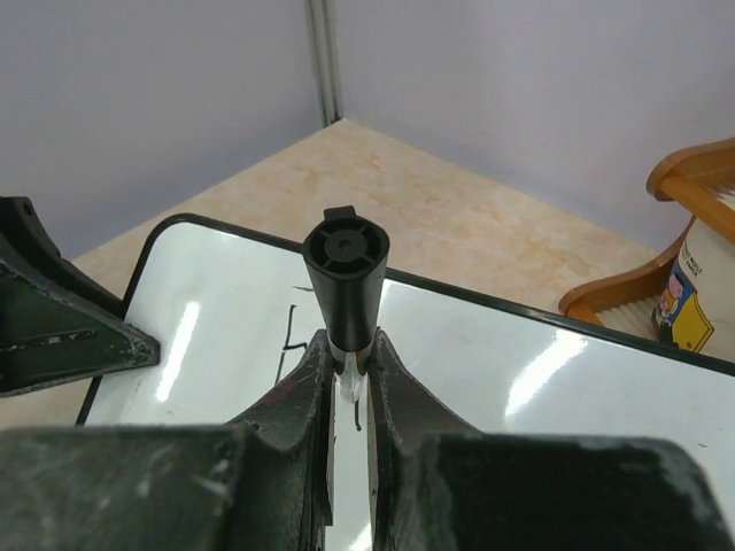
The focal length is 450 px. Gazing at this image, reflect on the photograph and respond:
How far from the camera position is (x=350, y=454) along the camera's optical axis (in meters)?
0.227

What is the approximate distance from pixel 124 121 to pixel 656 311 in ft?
2.109

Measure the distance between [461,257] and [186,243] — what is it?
0.328m

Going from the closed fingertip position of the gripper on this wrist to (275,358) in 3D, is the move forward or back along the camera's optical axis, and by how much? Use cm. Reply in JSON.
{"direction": "forward", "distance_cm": 9.6}

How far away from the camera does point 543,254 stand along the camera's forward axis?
516mm

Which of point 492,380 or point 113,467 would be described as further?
point 492,380

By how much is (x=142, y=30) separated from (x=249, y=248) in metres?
0.444

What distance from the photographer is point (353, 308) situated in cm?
8.3

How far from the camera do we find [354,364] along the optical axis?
0.117 meters

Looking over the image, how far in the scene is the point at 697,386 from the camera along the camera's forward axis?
7.91 inches

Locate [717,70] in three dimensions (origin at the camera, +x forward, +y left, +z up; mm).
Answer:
(402, -315, 188)

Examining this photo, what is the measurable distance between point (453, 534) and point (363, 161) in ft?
2.193

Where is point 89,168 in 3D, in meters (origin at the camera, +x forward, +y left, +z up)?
(0.569, 0.356, 0.142)

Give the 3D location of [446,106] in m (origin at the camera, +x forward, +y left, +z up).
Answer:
(0.629, -0.111, 0.243)

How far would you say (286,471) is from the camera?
1.89 inches

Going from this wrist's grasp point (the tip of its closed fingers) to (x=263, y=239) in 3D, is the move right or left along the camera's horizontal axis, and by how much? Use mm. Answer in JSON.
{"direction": "left", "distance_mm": 58}

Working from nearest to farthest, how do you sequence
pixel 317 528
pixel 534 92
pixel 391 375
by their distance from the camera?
pixel 317 528, pixel 391 375, pixel 534 92

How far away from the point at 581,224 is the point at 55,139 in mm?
639

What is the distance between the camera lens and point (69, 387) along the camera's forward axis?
42.2cm

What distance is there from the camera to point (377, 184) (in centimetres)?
63.0

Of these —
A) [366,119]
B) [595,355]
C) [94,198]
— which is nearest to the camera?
[595,355]

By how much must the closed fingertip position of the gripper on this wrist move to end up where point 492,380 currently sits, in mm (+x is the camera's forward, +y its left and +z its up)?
(74, -66, -30)

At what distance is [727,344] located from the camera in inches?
13.24

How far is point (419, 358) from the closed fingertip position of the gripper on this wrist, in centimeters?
9.2

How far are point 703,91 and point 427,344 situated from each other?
15.64 inches

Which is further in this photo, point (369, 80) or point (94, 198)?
point (369, 80)

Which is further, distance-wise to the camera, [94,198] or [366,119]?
[366,119]
